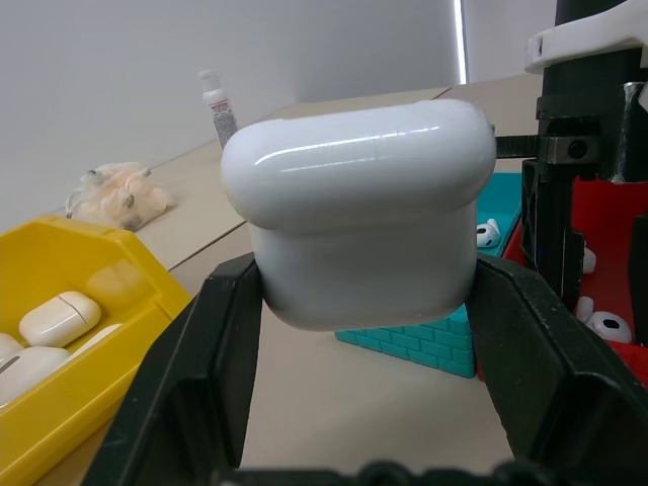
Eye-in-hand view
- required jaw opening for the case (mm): 47
